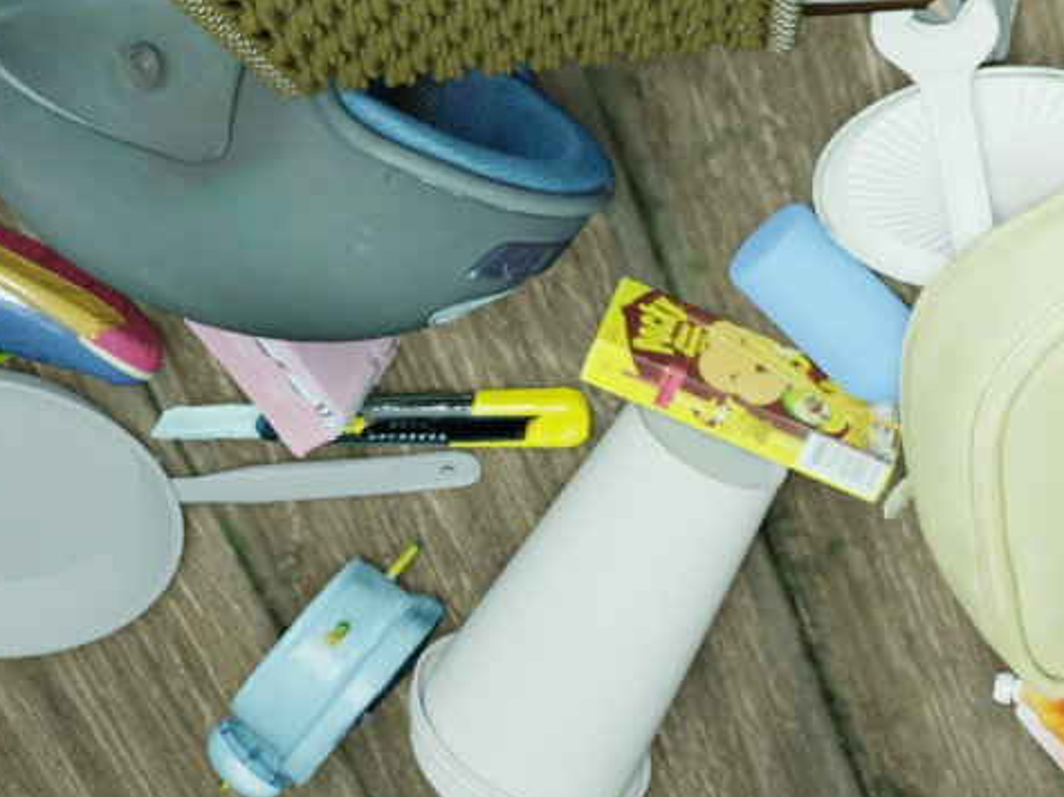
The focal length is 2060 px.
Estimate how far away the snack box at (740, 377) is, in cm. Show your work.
Edge pixels: (598, 326), (897, 453)
Physical size ≈ 15.1 cm
Apparent size = √((897 − 598)² + (453 − 326)²) = 325 px
Distance = focal length × physical size / apparent size = 2060 × 15.1 / 325 = 95.7 cm
